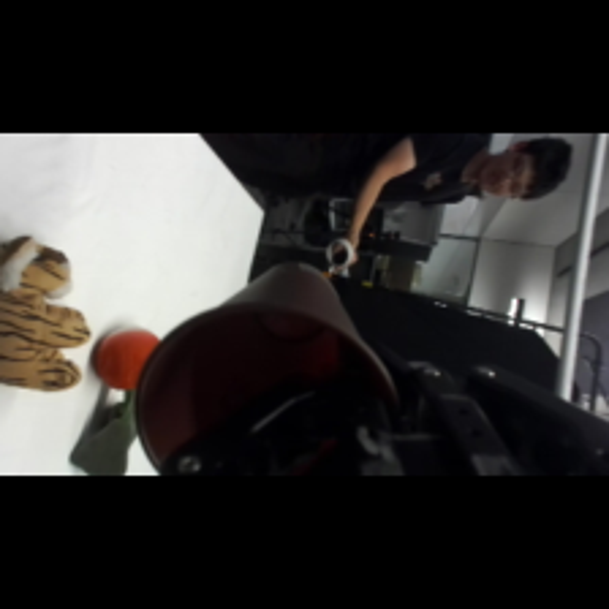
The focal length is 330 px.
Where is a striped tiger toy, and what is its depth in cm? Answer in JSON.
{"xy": [33, 330], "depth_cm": 27.6}
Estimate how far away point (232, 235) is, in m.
0.664
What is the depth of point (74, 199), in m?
0.347
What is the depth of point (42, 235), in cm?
32.3
